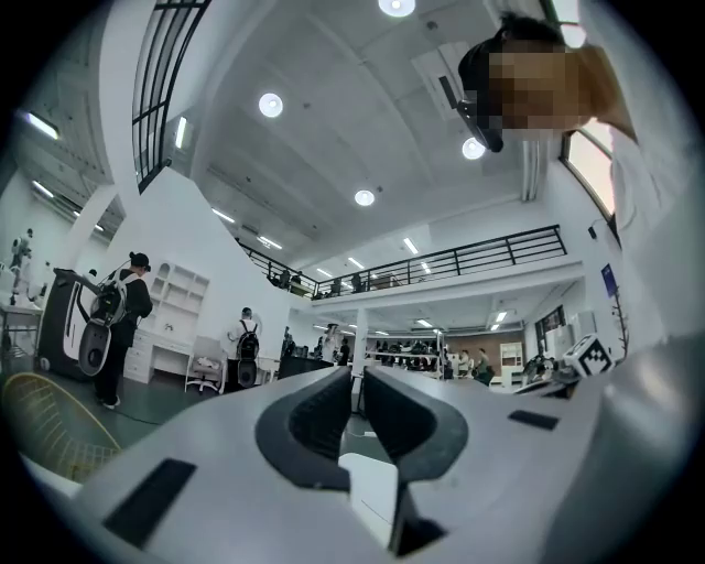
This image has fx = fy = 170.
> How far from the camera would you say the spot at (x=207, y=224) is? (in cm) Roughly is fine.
Roughly 271 centimeters.
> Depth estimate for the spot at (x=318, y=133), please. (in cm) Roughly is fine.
Roughly 372 centimeters.
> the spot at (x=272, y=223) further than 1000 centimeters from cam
No.
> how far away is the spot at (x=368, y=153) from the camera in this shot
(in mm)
Roughly 4212 millimeters.
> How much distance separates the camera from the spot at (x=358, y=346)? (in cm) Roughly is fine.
Roughly 450 centimeters.
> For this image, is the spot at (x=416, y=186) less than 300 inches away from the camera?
Yes.
